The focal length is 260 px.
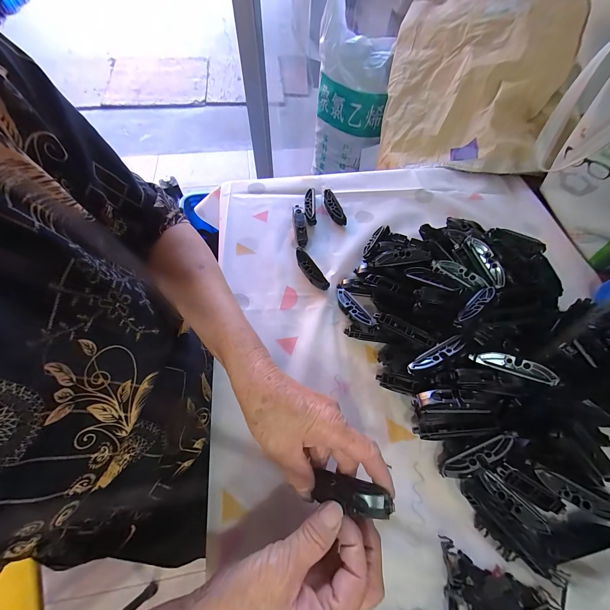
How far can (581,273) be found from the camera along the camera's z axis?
38.8cm

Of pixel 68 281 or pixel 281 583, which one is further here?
pixel 68 281

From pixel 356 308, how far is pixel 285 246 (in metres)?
0.156

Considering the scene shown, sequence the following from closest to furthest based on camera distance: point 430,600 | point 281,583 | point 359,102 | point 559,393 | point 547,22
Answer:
point 281,583 → point 430,600 → point 559,393 → point 547,22 → point 359,102

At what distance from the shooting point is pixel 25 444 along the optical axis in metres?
0.176

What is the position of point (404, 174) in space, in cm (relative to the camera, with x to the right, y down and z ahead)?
(18.9, -24.8, 49.6)

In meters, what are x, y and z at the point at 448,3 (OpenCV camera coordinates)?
(0.355, -0.745, 0.647)

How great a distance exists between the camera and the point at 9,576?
40.8 cm

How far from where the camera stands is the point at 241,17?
29.60 inches

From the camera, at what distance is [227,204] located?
0.449 meters

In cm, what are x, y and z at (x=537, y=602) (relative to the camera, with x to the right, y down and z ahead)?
(19.4, 24.9, 21.9)

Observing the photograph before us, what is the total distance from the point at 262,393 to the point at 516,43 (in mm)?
877

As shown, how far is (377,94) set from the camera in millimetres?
722

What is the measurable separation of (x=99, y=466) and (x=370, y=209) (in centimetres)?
48.0

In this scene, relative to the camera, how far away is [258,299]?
0.367m

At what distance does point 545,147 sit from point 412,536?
504 millimetres

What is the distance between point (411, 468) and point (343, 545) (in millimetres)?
119

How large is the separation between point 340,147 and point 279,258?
694 millimetres

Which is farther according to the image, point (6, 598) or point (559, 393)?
point (6, 598)

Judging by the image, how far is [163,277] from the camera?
0.903 feet

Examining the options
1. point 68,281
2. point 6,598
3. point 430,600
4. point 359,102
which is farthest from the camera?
point 359,102

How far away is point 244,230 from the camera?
42.5 cm

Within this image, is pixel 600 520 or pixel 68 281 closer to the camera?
pixel 68 281
